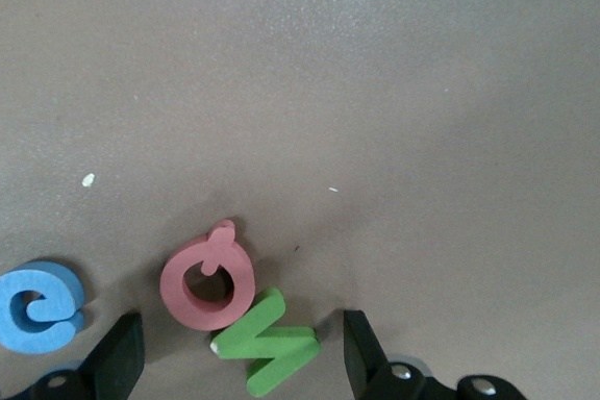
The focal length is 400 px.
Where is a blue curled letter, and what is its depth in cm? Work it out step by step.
Position in the image: (41, 326)
Edges: (33, 261), (33, 353)
Span in pixels = 353 - 261 = 92 px
Real span: about 3.2 cm
Distance from the camera = focal length * real span / span in pixels = 400 * 3.2 / 92 = 13.9 cm
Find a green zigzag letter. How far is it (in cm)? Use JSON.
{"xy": [281, 349], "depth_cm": 14.8}
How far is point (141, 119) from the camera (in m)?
0.137
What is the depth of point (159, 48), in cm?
13.4
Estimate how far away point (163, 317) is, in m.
0.149
